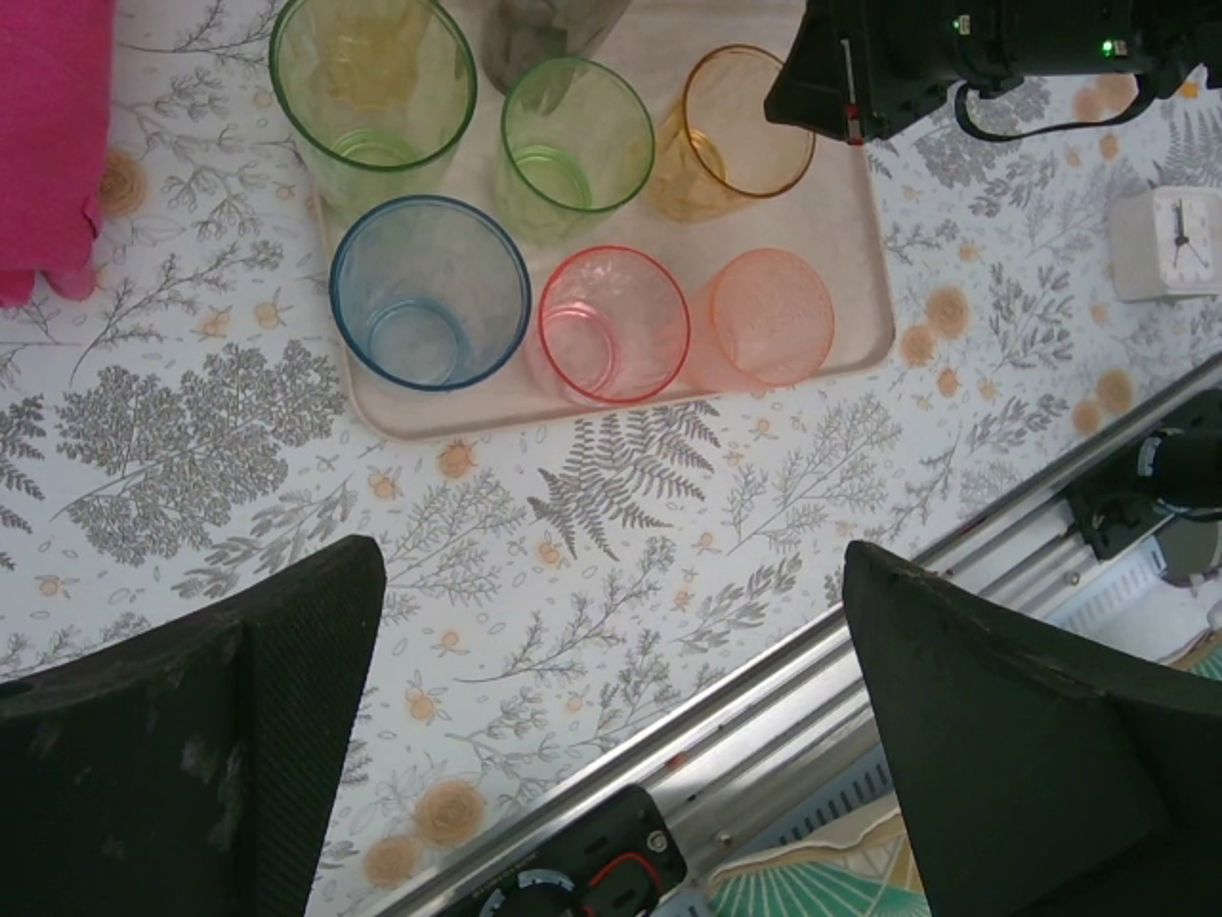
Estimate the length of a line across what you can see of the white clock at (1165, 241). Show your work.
Real span: about 9.0 cm
Endpoints: (1165, 188), (1165, 297)
Apparent span = 297 - 188 = 109 px
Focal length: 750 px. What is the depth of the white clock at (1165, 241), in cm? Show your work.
Distance from the camera = focal length * real span / apparent span = 750 * 9.0 / 109 = 61.9 cm
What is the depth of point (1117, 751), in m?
0.07
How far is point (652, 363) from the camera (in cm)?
45.6
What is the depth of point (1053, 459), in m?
0.60
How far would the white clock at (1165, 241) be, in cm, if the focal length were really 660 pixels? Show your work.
Distance from the camera = focal length * real span / apparent span = 660 * 9.0 / 109 = 54.5 cm
